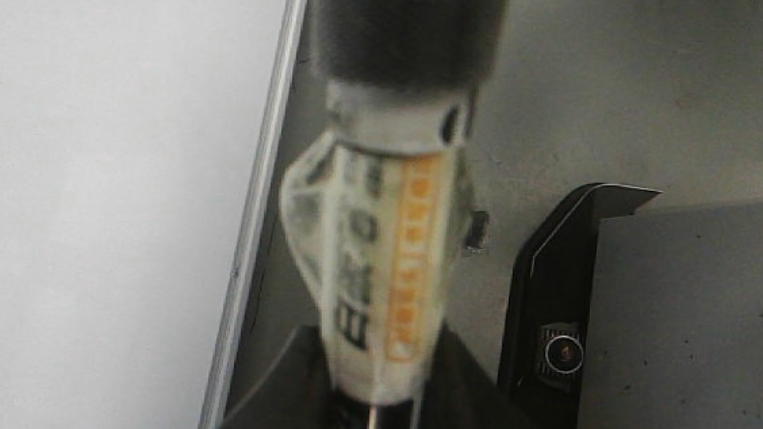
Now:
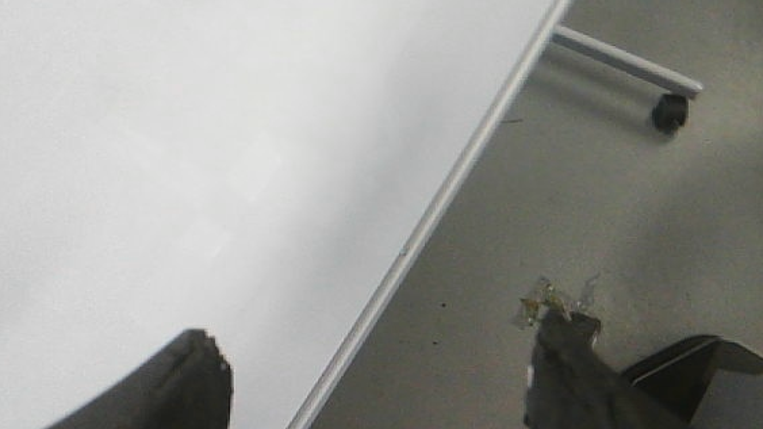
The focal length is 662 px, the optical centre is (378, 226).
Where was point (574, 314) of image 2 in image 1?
[459, 214]
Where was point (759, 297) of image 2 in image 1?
[616, 130]
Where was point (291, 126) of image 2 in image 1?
[21, 204]
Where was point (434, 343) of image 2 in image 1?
hidden
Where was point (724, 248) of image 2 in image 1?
[571, 96]
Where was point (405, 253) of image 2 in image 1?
[237, 270]
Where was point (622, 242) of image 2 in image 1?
[479, 127]
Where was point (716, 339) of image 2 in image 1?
[593, 186]
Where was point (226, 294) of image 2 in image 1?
[31, 424]
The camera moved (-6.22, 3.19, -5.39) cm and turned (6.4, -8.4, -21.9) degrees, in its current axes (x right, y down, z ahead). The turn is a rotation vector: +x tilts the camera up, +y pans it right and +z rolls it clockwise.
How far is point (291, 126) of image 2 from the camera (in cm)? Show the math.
Same point in image 1: (21, 204)
Lens distortion: small
Corrected for the turn = (21, 204) rotated by (-6.4, 8.4, 21.9) degrees = (156, 170)
Parallax in x = 156 − 291 = -135 px
Pixels from centre = 156 − 378 = -222 px
Depth = (focal length × move right − pixels from centre × move ahead) / parallax = (662 × (-6.22) − (-222) × (-5.39)) / (-135) = (-4117.64 − 1196.58) / (-135) = -5314.22 / (-135) = 39.4 cm
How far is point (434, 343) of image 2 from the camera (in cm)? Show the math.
Same point in image 1: hidden, so can't triangulate
Depth ≈ 111.6 cm
